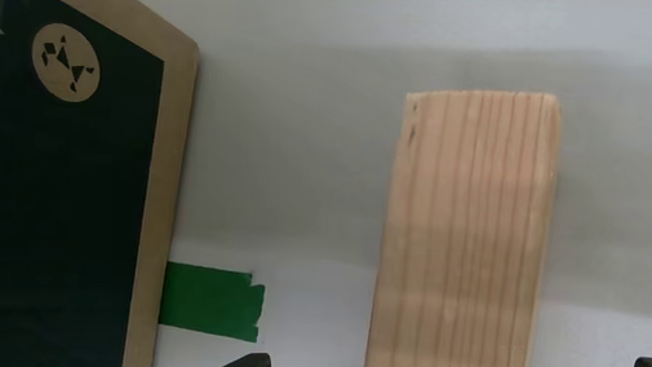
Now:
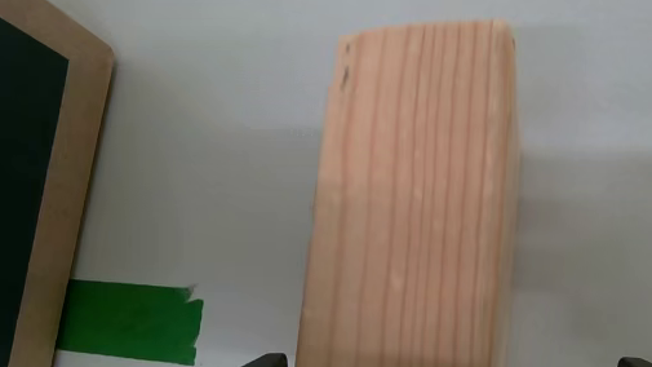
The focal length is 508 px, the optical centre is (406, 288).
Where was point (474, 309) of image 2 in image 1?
[511, 343]
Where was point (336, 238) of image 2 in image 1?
[399, 275]
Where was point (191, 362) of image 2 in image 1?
[254, 339]
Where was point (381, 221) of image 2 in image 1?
[438, 264]
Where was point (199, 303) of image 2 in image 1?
[261, 287]
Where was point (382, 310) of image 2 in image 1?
[436, 338]
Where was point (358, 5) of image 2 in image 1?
[412, 15]
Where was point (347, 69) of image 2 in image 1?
[414, 127]
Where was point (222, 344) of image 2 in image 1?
[282, 325]
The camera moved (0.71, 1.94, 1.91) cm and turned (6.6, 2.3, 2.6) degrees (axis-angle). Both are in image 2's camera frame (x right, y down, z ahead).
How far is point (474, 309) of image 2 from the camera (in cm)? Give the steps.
Same point in image 1: (511, 343)
Lens distortion: small
With the camera's turn undone = (511, 343) rotated by (-6.6, -2.3, -2.6) degrees = (495, 398)
Shift in y = 398 − 309 = 89 px
Pixels from centre = 398 − 288 = 110 px
Depth = (focal length × move down − pixels from centre × move ahead) / shift = (508 × 1.94 − 110 × 1.91) / 89 = (985.52 − 210.1) / 89 = 775.42 / 89 = 8.7 cm
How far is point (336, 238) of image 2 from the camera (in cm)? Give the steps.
Same point in image 1: (399, 275)
Lens distortion: small
With the camera's turn undone = (399, 275) rotated by (-6.6, -2.3, -2.6) degrees = (379, 334)
Shift in y = 334 − 238 = 96 px
Pixels from centre = 334 − 288 = 46 px
Depth = (focal length × move down − pixels from centre × move ahead) / shift = (508 × 1.94 − 46 × 1.91) / 96 = (985.52 − 87.86) / 96 = 897.66 / 96 = 9.4 cm
